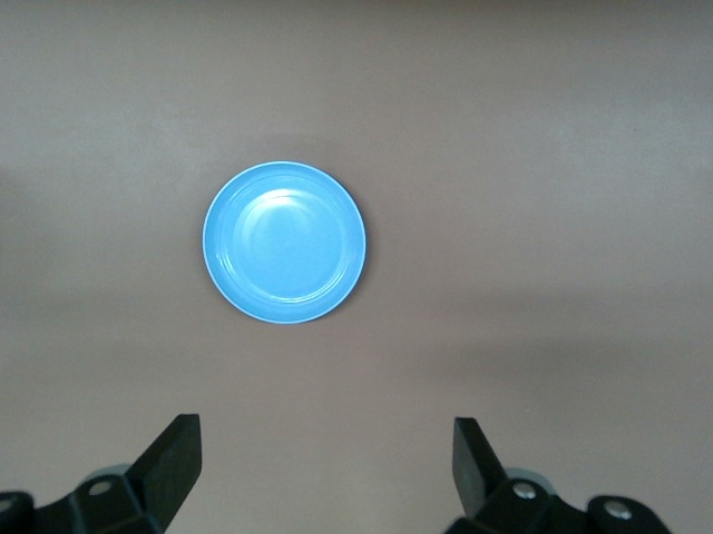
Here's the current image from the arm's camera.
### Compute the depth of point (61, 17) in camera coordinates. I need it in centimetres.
About 51.1 cm

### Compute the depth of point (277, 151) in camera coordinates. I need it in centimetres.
About 53.2 cm

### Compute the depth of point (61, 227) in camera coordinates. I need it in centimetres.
About 54.5 cm

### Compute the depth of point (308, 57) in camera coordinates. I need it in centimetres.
About 51.7 cm

